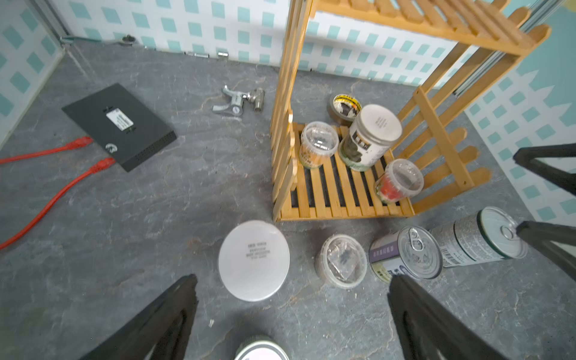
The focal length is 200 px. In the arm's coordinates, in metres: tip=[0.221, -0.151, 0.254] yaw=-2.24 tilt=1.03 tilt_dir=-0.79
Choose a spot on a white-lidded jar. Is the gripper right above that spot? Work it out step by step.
White-lidded jar: at (254, 259)
Going straight down, the gripper lands at: (263, 298)
Error right in the image ≈ -0.013 m
Error up in the image ≈ 0.036 m
Image right, in the arm's axes = (cos(yaw), sin(yaw)) = (cos(-2.24), sin(-2.24)) = (-0.620, -0.784)
Image up, in the arm's axes = (-sin(yaw), cos(yaw)) = (0.784, -0.620)
Move = error right × image right + error up × image up = -0.013 × (-0.620, -0.784) + 0.036 × (0.784, -0.620) = (0.036, -0.012) m
Target = tip + move = (0.221, -0.151) + (0.036, -0.012) = (0.257, -0.163) m
Length of the move = √(0.036² + (-0.012)²) = 0.038 m
Lined up (within 0.02 m)? 0.038 ≥ 0.02, so no
